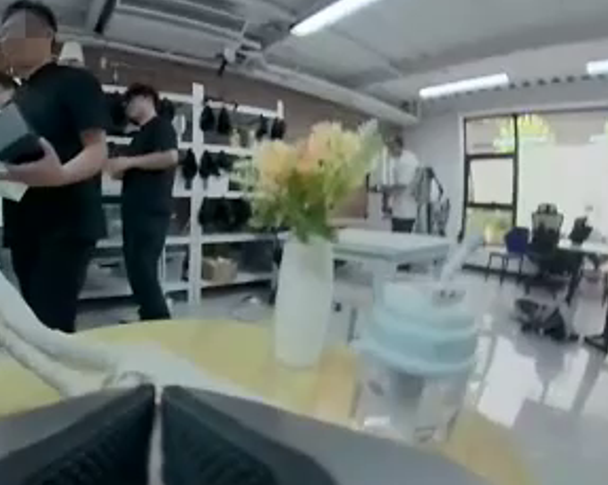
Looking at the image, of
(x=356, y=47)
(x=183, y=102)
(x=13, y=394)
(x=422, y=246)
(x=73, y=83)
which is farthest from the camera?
(x=356, y=47)

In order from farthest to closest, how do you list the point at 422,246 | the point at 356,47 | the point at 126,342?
the point at 356,47, the point at 422,246, the point at 126,342

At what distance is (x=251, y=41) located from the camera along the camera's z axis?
323.5 cm

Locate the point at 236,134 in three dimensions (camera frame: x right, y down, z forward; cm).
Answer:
(-61.9, -107.4, 304.1)

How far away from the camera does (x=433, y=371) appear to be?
0.744 feet

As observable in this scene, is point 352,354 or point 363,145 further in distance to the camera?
point 352,354

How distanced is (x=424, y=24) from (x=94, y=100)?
373.9 centimetres

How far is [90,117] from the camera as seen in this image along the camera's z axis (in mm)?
797

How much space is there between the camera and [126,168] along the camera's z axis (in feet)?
5.489

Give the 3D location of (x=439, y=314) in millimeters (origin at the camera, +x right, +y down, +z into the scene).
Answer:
(98, 50, 239)

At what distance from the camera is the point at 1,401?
0.201 m

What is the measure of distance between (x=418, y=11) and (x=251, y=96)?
208.6 cm

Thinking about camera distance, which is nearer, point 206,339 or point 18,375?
point 18,375

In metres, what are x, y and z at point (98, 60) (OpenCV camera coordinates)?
(-1.847, -1.838, 2.371)

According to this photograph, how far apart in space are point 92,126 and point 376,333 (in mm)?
988

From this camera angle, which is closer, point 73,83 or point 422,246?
point 73,83

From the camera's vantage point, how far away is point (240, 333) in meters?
0.531

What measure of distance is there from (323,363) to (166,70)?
3467mm

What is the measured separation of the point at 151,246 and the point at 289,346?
5.533 ft

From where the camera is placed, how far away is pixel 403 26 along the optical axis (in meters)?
3.345

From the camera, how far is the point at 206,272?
291.2 centimetres

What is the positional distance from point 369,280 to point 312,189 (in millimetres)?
1435

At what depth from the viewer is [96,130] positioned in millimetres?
816
